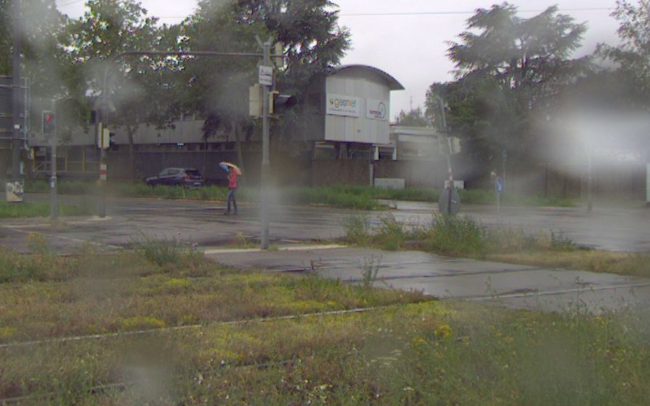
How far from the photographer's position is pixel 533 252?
14.1 meters

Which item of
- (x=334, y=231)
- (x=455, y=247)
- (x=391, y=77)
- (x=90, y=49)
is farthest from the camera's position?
(x=391, y=77)

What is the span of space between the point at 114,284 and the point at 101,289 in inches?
10.1

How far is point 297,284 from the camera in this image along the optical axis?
9.27 metres

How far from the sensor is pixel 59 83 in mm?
63158

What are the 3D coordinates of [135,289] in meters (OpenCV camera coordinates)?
(-2.15, 0.95, 8.68)

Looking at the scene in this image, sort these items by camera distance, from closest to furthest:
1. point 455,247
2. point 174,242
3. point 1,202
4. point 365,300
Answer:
1. point 365,300
2. point 174,242
3. point 455,247
4. point 1,202

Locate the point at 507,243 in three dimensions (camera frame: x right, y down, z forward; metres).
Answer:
(3.38, 0.73, 15.98)

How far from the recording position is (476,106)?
5429cm

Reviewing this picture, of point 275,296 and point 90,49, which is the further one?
point 90,49

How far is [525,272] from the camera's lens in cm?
1165

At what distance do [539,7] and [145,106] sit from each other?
4242 centimetres

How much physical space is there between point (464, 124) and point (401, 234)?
38148 mm

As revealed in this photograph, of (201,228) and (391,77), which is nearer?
(201,228)

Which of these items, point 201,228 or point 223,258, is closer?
point 223,258

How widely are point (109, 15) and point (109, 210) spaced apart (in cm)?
3289

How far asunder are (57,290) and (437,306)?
13.4 feet

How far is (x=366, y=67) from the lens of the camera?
2539 inches

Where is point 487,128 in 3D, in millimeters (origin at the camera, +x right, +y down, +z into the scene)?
(10104, -4711, 53118)

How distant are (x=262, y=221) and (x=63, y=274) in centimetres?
534

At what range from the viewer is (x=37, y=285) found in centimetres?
844

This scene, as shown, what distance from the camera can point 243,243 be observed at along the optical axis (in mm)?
14567

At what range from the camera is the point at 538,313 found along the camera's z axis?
781 centimetres
